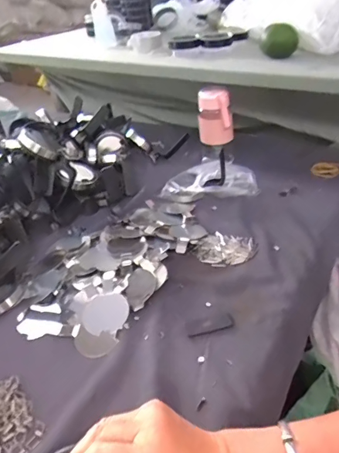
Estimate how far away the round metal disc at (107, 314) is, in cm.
50.8
